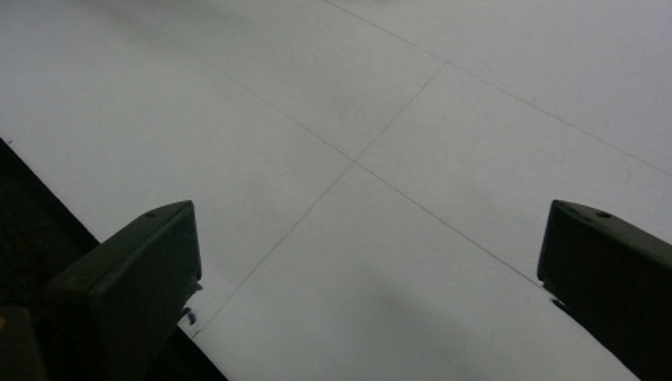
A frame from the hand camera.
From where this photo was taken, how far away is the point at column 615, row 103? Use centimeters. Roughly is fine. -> It's about 20 cm away.
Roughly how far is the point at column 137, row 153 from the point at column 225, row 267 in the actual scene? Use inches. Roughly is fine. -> It's about 3 in.
